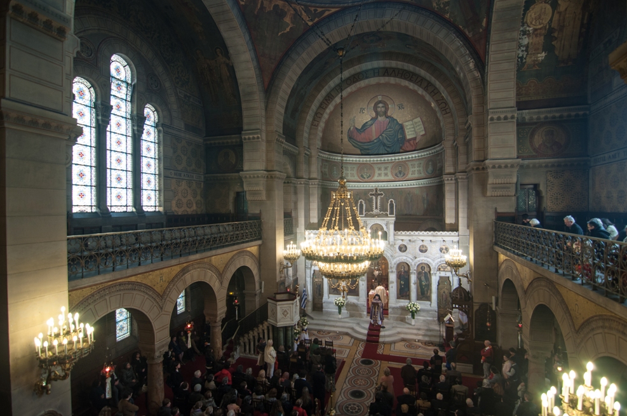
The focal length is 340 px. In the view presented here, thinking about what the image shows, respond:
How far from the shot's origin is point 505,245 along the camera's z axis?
993cm

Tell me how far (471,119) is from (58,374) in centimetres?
1278

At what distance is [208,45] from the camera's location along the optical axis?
13.3m

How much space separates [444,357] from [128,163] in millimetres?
13291

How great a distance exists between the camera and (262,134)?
45.7 feet

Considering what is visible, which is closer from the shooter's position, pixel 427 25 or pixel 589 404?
pixel 589 404

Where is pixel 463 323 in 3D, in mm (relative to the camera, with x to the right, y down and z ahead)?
(5826, 4496, 13115)

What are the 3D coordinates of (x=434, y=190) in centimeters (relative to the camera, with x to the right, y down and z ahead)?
(687, -101, 1913)

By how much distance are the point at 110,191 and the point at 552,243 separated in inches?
484

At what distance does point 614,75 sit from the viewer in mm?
8827

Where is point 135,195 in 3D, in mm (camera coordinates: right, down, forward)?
(-6311, -450, 12049)

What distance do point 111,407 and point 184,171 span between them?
873 centimetres

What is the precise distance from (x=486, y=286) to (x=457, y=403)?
506cm

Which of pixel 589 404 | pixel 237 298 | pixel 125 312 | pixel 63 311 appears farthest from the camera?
pixel 237 298

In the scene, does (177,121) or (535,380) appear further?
(177,121)

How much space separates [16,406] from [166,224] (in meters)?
8.46

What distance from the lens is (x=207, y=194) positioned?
15.6m

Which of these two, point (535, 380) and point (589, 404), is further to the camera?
point (535, 380)

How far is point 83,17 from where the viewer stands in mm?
9949

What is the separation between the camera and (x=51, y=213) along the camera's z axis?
5.70 metres

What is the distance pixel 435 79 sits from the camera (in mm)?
15942

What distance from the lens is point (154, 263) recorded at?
27.3 ft

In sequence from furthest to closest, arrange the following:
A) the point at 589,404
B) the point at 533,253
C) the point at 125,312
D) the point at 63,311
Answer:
the point at 125,312 > the point at 533,253 > the point at 63,311 > the point at 589,404
